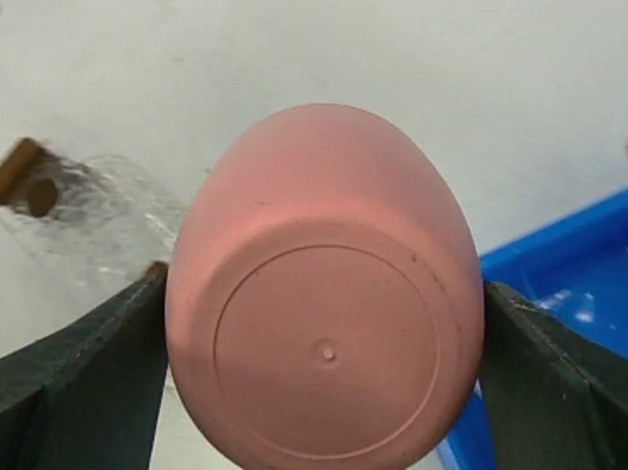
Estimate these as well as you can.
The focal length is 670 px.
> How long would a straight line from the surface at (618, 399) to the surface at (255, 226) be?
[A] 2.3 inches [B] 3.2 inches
A
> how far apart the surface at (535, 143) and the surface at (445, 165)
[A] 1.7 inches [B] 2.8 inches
B
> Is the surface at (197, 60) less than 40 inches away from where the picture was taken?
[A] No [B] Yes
B
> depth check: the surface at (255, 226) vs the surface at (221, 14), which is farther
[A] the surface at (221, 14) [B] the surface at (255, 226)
A
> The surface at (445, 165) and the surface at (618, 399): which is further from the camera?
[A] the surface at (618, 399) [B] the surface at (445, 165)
B
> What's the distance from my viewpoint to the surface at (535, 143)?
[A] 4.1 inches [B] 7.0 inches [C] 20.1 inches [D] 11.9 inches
C
